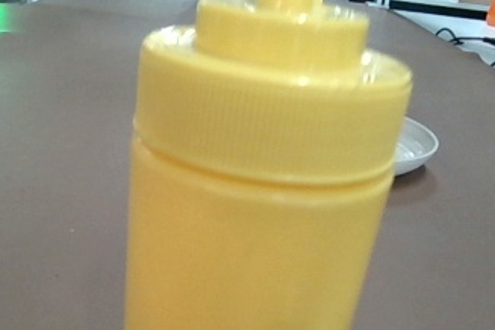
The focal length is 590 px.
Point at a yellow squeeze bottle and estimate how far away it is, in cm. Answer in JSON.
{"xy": [267, 114], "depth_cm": 10.6}
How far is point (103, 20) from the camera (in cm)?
109.8
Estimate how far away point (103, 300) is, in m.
0.320
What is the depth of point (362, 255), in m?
0.131
